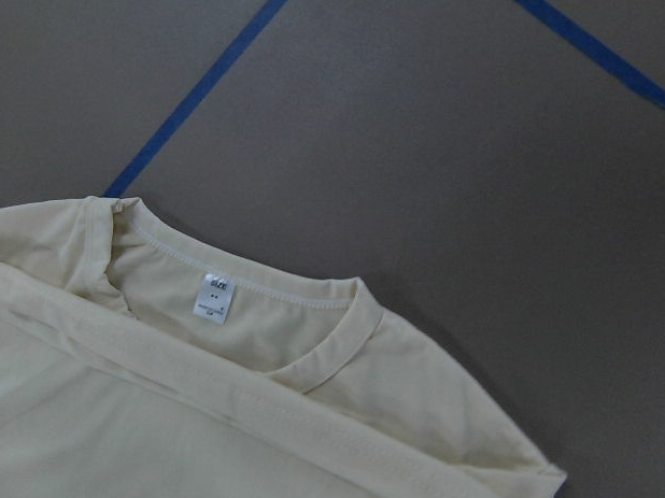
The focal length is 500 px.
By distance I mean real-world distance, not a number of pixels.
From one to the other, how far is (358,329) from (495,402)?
80mm

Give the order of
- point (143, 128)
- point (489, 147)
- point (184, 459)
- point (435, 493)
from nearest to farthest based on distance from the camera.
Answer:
point (435, 493), point (489, 147), point (184, 459), point (143, 128)

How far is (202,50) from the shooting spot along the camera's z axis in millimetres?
310

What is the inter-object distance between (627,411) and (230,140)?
0.855 ft

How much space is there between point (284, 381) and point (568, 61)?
232 mm

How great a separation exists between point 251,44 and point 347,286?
0.521ft

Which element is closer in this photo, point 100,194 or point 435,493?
point 435,493

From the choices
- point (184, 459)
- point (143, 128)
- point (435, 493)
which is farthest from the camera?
point (143, 128)

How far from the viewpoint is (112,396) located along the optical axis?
0.991ft

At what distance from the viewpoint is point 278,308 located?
0.942ft

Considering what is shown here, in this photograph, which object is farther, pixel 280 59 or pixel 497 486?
pixel 280 59

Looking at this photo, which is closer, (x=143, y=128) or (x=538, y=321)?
(x=538, y=321)

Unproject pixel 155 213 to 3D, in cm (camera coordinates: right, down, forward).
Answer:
(-11.0, -2.2, 30.9)

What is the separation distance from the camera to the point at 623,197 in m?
0.252

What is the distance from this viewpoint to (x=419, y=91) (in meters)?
0.280

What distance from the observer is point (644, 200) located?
0.250 m

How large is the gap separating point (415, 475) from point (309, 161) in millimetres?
179

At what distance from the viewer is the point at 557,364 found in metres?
0.254

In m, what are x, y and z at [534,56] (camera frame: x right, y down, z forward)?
(0.109, -0.104, 0.267)

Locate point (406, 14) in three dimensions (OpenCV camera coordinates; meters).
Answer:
(0.042, -0.134, 0.284)

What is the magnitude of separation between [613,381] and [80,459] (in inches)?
12.07

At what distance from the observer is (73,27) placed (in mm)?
333

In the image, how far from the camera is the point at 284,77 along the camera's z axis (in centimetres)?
29.7
